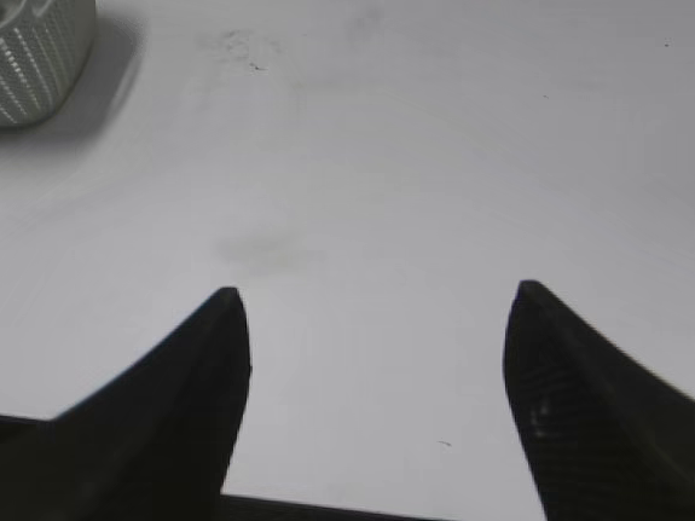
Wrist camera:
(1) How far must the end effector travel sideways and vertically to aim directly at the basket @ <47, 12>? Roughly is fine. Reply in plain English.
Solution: In the plane at right angles to the fingers, the tool must move to align with the basket @ <47, 12> by 20 centimetres left and 3 centimetres up.
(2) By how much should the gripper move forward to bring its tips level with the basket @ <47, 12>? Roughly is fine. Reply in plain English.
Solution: Along the tool axis, the basket @ <47, 12> sits beyond the tool tip by 29 centimetres.
